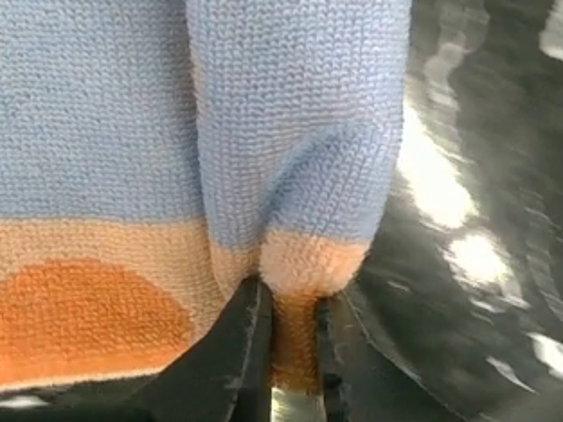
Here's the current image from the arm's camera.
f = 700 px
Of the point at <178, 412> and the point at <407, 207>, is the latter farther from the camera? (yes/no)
Yes
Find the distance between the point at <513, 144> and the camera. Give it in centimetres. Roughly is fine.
15 centimeters
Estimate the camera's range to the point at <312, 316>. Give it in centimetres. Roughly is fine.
13 centimeters
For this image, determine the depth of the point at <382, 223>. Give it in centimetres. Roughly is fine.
16 centimeters
